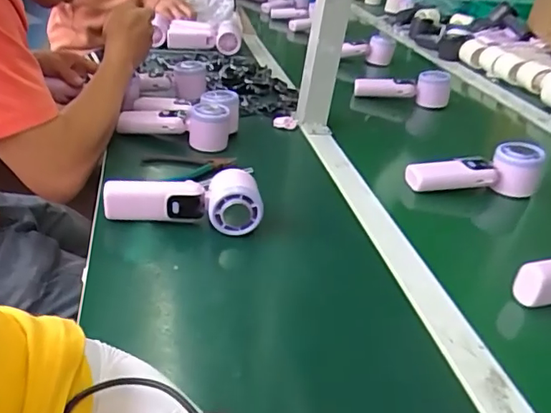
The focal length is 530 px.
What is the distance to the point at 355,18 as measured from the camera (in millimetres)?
1869

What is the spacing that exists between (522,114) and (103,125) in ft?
2.687

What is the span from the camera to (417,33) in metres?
1.454

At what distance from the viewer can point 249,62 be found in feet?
3.701

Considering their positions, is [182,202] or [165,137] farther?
[165,137]

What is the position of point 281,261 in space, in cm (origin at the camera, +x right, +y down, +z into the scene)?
(0.4, 5.9, 58.1)

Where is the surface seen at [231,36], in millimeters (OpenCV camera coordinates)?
(-103, -379, 1180)

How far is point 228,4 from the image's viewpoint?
134.5cm

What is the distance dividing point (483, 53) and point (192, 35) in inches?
25.35

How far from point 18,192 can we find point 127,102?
274 millimetres

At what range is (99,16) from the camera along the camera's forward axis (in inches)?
55.02

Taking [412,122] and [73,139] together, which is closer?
[73,139]

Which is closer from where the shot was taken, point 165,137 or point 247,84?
point 165,137

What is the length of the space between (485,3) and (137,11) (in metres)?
1.296

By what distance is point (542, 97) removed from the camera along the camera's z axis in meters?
1.113

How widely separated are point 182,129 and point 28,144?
0.739ft

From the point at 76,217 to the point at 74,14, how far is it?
2.583ft

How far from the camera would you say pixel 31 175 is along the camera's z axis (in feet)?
2.041

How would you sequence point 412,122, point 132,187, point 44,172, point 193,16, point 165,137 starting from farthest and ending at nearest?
point 193,16, point 412,122, point 165,137, point 44,172, point 132,187

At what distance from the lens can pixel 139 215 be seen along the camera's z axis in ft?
1.843

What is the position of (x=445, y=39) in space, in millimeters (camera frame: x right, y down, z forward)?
(379, -384, 1299)

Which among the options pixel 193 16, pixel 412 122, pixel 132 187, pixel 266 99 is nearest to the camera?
pixel 132 187

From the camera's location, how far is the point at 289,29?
1.526m
